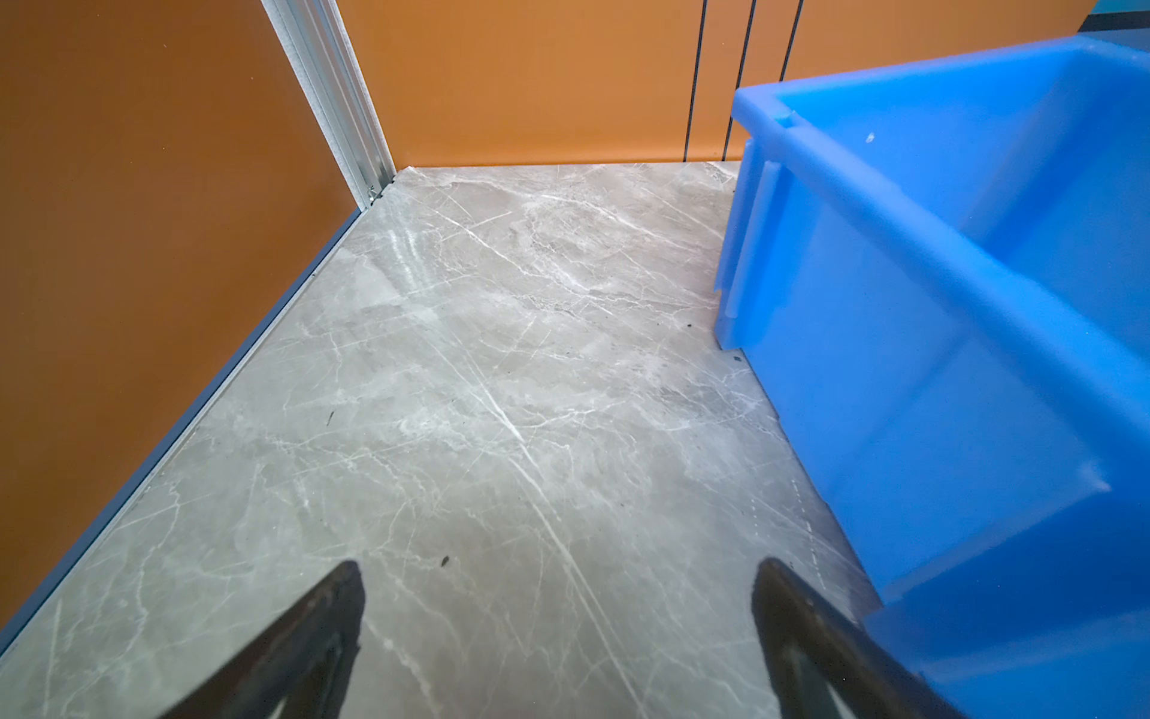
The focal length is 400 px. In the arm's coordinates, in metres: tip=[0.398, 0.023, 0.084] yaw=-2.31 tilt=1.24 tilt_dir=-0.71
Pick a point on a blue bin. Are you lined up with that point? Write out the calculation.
Blue bin: pixel (932, 283)
Going straight down, the gripper lands at: (577, 652)
Offset right in the picture ≈ 0.092 m
Offset up in the picture ≈ 0.049 m
Picture right, in the arm's axes = (cos(yaw), sin(yaw)) = (cos(-2.31), sin(-2.31)) = (-0.674, -0.739)
Picture up, in the arm's axes = (-sin(yaw), cos(yaw)) = (0.739, -0.674)
Move = offset right * picture right + offset up * picture up = 0.092 * (-0.674, -0.739) + 0.049 * (0.739, -0.674) = (-0.026, -0.101) m
Target = tip + move = (0.398, 0.023) + (-0.026, -0.101) = (0.372, -0.078) m
Distance to move = sqrt((-0.026)^2 + (-0.101)^2) = 0.104 m
Lined up (within 0.02 m)? 0.104 >= 0.02, so no
